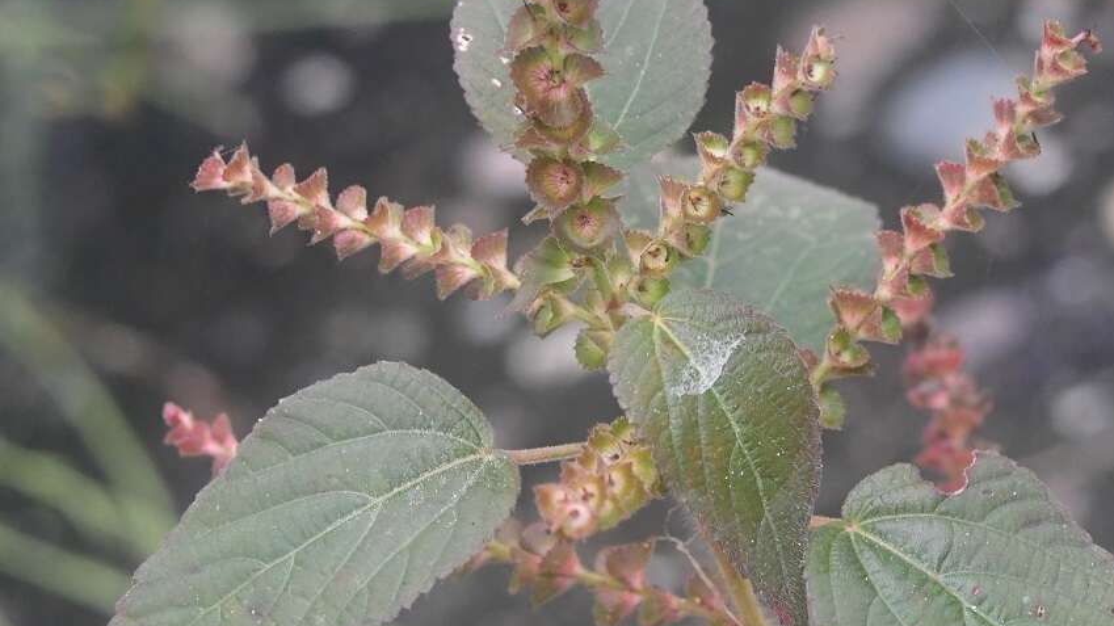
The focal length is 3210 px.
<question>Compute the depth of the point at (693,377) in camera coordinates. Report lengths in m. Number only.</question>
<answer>0.327</answer>
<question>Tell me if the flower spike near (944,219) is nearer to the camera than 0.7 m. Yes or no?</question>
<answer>Yes</answer>
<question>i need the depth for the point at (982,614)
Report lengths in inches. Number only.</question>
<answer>13.3</answer>
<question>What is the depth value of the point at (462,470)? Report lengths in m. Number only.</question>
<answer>0.339</answer>
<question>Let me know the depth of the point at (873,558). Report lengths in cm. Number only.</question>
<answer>34.7</answer>
